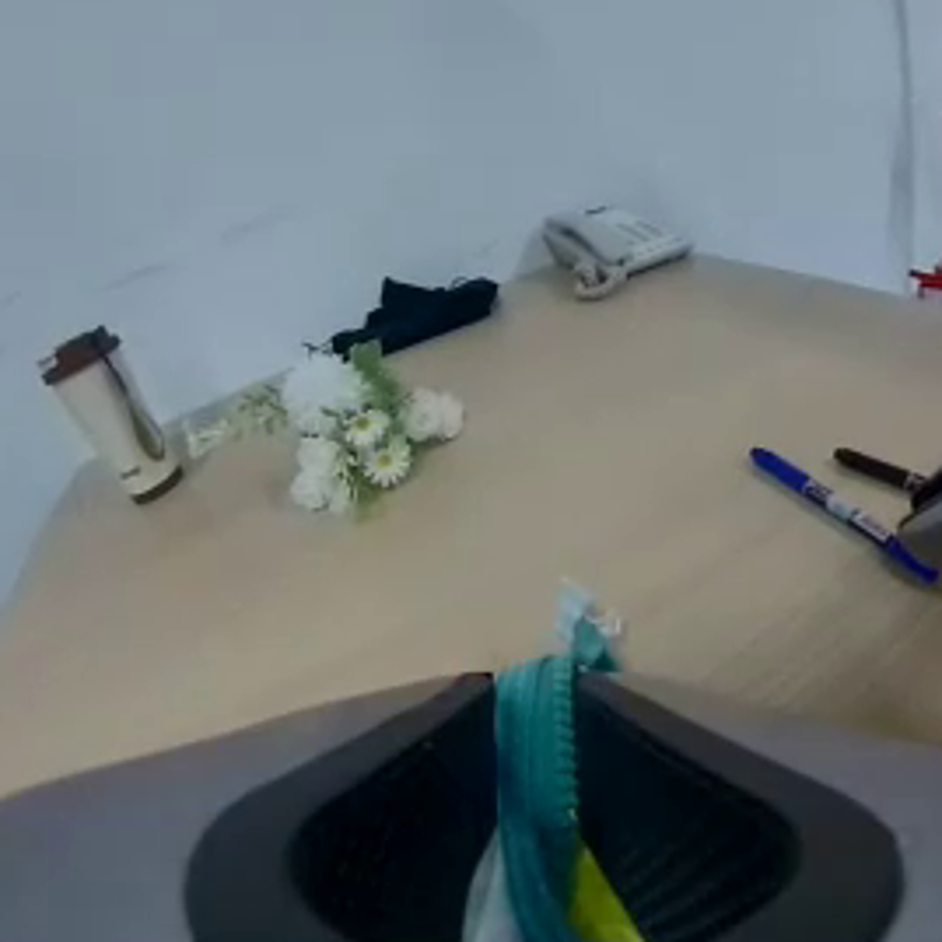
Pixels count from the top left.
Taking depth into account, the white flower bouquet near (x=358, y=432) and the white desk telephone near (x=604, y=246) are 50.0 centimetres apart.
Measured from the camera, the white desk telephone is 74.5 centimetres away.
